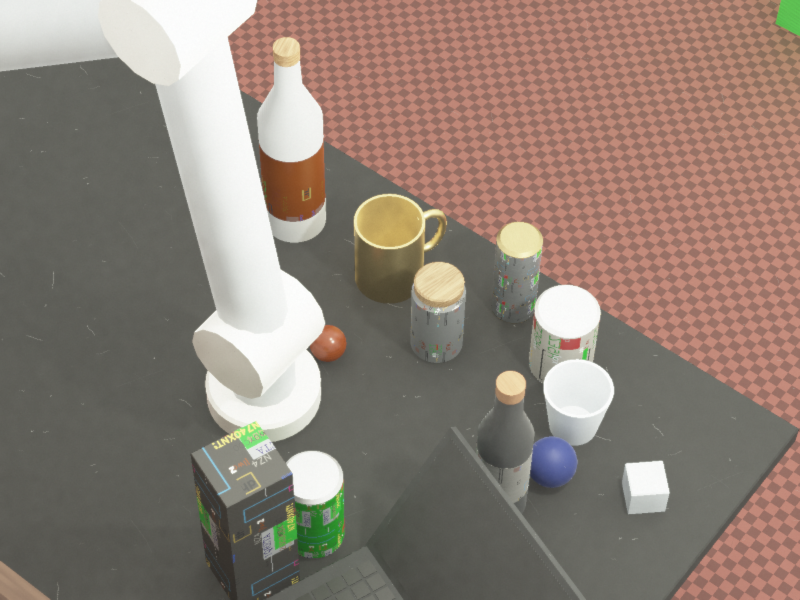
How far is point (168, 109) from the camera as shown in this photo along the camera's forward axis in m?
1.818

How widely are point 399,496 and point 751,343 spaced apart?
56.33 inches

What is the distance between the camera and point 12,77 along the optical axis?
8.208 feet

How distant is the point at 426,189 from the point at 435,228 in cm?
126.0

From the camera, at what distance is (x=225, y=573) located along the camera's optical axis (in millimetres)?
2004

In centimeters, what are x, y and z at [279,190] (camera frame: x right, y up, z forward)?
(-14.3, 13.0, 226.6)

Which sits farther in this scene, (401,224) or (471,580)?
(401,224)

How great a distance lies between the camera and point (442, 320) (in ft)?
7.087

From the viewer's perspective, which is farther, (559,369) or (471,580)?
(559,369)

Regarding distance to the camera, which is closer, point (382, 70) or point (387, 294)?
point (387, 294)

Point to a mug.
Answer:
[391,229]

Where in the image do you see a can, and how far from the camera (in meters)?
(563,328), 2.129 meters

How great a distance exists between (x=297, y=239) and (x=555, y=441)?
44.1 cm

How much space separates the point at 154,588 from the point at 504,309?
0.527 metres

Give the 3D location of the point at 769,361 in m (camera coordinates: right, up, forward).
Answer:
(0.655, -0.109, 3.379)

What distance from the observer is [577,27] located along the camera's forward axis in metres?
3.873

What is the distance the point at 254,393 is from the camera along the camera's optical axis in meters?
2.082

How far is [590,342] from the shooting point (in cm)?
215.4

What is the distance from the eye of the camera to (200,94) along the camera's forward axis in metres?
1.793
